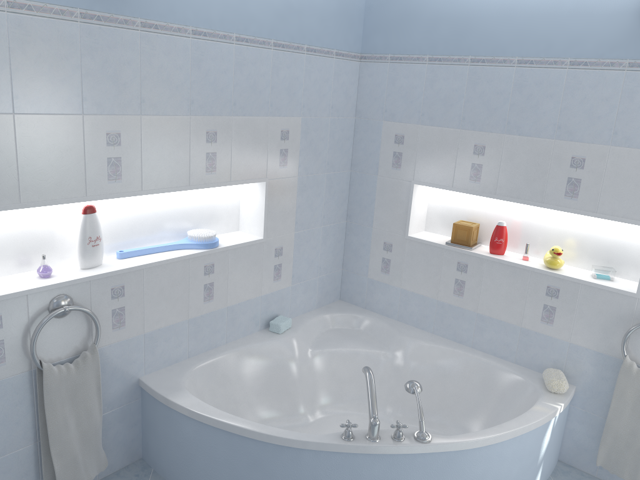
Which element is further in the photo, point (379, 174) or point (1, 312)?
point (379, 174)

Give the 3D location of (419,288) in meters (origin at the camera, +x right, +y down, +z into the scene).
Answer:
(0.60, 0.29, 3.36)

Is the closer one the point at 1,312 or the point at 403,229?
the point at 1,312

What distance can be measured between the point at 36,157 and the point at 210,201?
1037 millimetres

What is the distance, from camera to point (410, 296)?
3.41 m

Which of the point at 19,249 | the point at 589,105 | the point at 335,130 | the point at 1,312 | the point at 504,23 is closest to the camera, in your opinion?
the point at 1,312

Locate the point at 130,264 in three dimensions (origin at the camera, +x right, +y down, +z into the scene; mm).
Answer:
(-850, 111, 2483)

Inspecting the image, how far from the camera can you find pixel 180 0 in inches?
92.7

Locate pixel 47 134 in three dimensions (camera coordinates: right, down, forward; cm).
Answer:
(-101, -39, 205)

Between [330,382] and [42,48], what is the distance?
2.24 meters

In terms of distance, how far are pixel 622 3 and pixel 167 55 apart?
201 centimetres

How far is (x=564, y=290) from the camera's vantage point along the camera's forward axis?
281 centimetres

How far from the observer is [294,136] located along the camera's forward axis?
308 centimetres

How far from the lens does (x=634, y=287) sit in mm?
2676

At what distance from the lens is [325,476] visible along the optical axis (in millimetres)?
2301

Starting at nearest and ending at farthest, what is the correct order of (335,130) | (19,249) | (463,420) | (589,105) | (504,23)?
(19,249) < (589,105) < (504,23) < (463,420) < (335,130)

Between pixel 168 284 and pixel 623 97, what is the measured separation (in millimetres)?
2266

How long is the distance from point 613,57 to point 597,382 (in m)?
1.56

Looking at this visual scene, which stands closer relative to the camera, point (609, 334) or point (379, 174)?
point (609, 334)

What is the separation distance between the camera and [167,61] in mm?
2366

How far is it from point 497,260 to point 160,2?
6.83ft

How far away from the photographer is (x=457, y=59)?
9.78 feet

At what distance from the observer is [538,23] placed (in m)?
2.69
